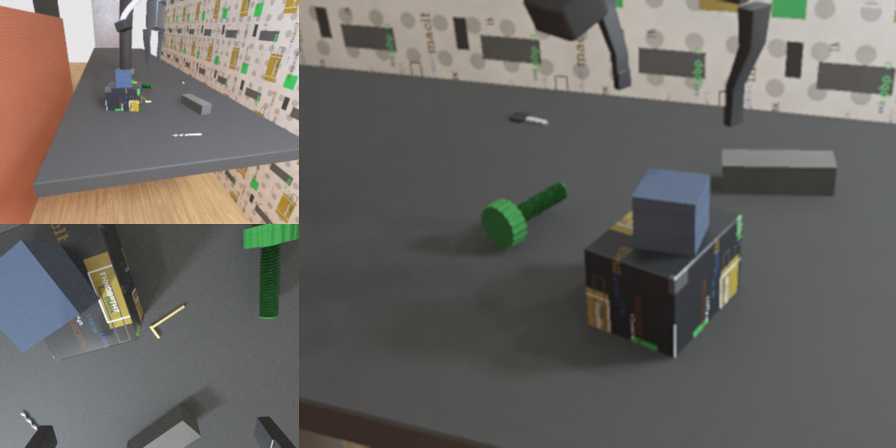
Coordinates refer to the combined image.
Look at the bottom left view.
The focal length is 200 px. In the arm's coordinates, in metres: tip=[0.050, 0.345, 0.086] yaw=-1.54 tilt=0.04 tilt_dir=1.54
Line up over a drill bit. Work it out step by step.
Drill bit: at (29, 420)
Going straight down, the gripper lands at: (156, 341)
Gap right in the image ≈ -0.170 m
Gap up in the image ≈ -0.109 m
Image right, in the arm's axes = (cos(yaw), sin(yaw)) = (cos(-1.54), sin(-1.54)) = (0.031, -1.000)
Image up, in the arm's axes = (-sin(yaw), cos(yaw)) = (1.000, 0.031)
Move = gap right · image right + gap up · image up = -0.170 · (0.031, -1.000) + (-0.109) · (1.000, 0.031) = (-0.114, 0.167) m
Goal = tip + move = (0.050, 0.345) + (-0.114, 0.167) = (-0.064, 0.512) m
Distance to move = √((-0.114)² + 0.167²) = 0.202 m
Lined up before the move (within 0.02 m)? 0.202 ≥ 0.02, so no
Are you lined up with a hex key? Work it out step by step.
Hex key: at (164, 319)
Going straight down, the gripper lands at: (156, 341)
Gap right in the image ≈ 0.010 m
Gap up in the image ≈ 0.026 m
Image right, in the arm's axes = (cos(yaw), sin(yaw)) = (cos(-1.54), sin(-1.54)) = (0.031, -1.000)
Image up, in the arm's axes = (-sin(yaw), cos(yaw)) = (1.000, 0.031)
Move = gap right · image right + gap up · image up = 0.010 · (0.031, -1.000) + 0.026 · (1.000, 0.031) = (0.026, -0.009) m
Goal = tip + move = (0.050, 0.345) + (0.026, -0.009) = (0.076, 0.336) m
Distance to move = √(0.026² + (-0.009)²) = 0.028 m
Lined up (within 0.02 m)? 0.028 ≥ 0.02, so no
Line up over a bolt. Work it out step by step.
Bolt: at (269, 261)
Going straight down, the gripper lands at: (156, 341)
Gap right in the image ≈ 0.094 m
Gap up in the image ≈ 0.078 m
Image right, in the arm's axes = (cos(yaw), sin(yaw)) = (cos(-1.54), sin(-1.54)) = (0.031, -1.000)
Image up, in the arm's axes = (-sin(yaw), cos(yaw)) = (1.000, 0.031)
Move = gap right · image right + gap up · image up = 0.094 · (0.031, -1.000) + 0.078 · (1.000, 0.031) = (0.081, -0.092) m
Goal = tip + move = (0.050, 0.345) + (0.081, -0.092) = (0.131, 0.253) m
Distance to move = √(0.081² + (-0.092)²) = 0.123 m
Lined up before the move (within 0.02 m)? 0.123 ≥ 0.02, so no
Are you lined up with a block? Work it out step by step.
Block: at (39, 292)
Going straight down, the gripper lands at: (156, 341)
Gap right in the image ≈ -0.054 m
Gap up in the image ≈ 0.072 m
Image right, in the arm's axes = (cos(yaw), sin(yaw)) = (cos(-1.54), sin(-1.54)) = (0.031, -1.000)
Image up, in the arm's axes = (-sin(yaw), cos(yaw)) = (1.000, 0.031)
Move = gap right · image right + gap up · image up = -0.054 · (0.031, -1.000) + 0.072 · (1.000, 0.031) = (0.070, 0.056) m
Goal = tip + move = (0.050, 0.345) + (0.070, 0.056) = (0.120, 0.401) m
Distance to move = √(0.070² + 0.056²) = 0.090 m
Lined up (within 0.02 m)? 0.090 ≥ 0.02, so no
